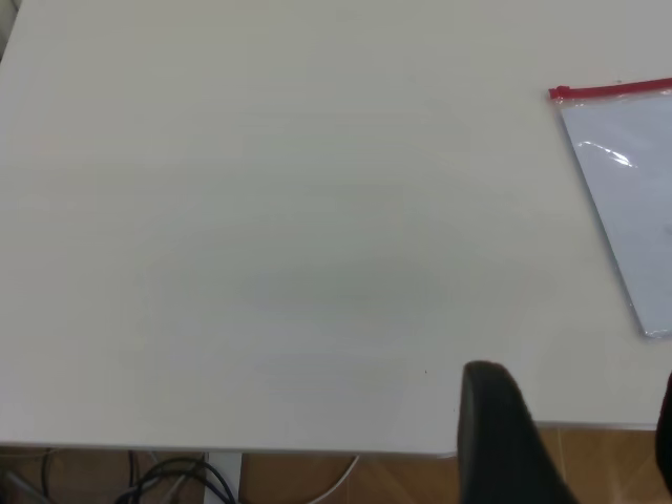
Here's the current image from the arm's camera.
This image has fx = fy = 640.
Prompt: If you measured from the camera, would the spot at pixel (x=150, y=253) or the spot at pixel (x=190, y=23) be closer?
Response: the spot at pixel (x=150, y=253)

Prompt: Depth of the spot at pixel (x=369, y=330) from the viewer? Round it.
Response: 19 inches

Prompt: Is it the spot at pixel (x=213, y=88) or the spot at pixel (x=248, y=407) that's closer to the camera?
Response: the spot at pixel (x=248, y=407)

Prompt: What's the camera depth reading for the spot at pixel (x=287, y=96)? Round it.
Response: 22 inches

Prompt: Say whether the spot at pixel (x=226, y=390) is located less than 9 inches from the camera that shot this. Yes or no?
Response: no

Prompt: How far is the spot at pixel (x=213, y=88) located from the spot at pixel (x=150, y=253)? Round it.
Response: 7 inches

Prompt: Can you estimate how far the spot at pixel (x=369, y=330) is from the spot at pixel (x=190, y=23)? Round it.
Response: 13 inches

Prompt: Estimate how far the spot at pixel (x=287, y=96) lies from the spot at pixel (x=226, y=390) in the physical scene. Round it.
Response: 11 inches

